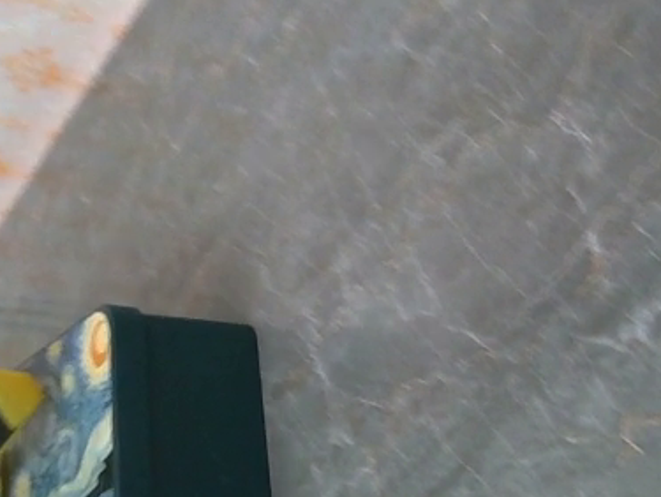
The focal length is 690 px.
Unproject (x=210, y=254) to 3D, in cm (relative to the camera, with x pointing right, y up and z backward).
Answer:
(-6.6, -0.4, -38.8)

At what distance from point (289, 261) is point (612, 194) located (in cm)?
16.3

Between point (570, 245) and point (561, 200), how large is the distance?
0.02 metres

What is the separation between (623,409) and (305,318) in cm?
15.5

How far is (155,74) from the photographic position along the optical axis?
1.583 ft

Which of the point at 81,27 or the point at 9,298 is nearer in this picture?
the point at 81,27

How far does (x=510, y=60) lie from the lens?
9.70 inches

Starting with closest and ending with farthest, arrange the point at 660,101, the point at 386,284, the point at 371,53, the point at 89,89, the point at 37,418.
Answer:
the point at 660,101
the point at 386,284
the point at 371,53
the point at 37,418
the point at 89,89

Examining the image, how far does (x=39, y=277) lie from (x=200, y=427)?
36.8 centimetres

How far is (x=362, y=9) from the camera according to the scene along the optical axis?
1.043 ft

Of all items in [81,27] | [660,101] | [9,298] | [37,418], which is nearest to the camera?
[660,101]

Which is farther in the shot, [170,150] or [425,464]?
[170,150]

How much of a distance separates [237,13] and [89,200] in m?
0.22

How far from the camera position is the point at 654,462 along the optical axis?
0.603 feet

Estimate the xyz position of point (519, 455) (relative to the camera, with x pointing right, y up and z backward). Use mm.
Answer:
(61, -67, -217)

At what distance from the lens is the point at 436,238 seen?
26.0 centimetres

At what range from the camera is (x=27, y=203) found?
26.45 inches

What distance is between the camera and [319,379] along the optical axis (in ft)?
0.98

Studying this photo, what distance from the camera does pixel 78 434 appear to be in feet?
0.99

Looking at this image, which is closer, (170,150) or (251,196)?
(251,196)

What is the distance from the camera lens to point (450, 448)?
23.9 centimetres

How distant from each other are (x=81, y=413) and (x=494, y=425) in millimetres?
181

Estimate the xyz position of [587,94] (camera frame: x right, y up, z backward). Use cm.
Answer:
(8.3, 5.0, -22.0)
